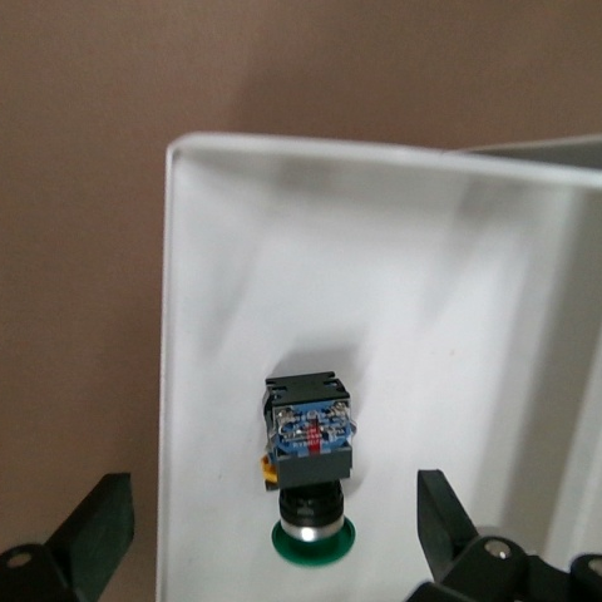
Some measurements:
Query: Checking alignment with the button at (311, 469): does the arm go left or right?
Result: Right
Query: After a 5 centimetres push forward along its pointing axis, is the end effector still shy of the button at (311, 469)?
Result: No
